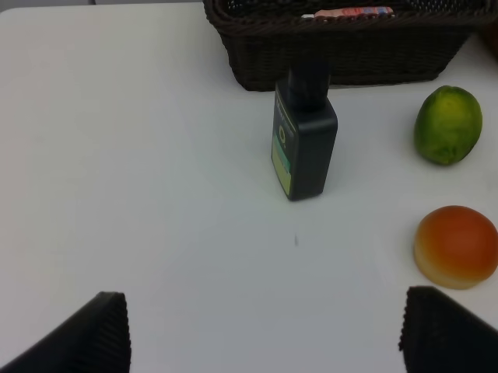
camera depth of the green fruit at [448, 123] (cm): 43
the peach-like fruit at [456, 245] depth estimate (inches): 14
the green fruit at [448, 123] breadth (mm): 57
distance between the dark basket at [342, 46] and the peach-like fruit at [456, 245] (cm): 23
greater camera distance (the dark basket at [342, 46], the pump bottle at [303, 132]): dark basket
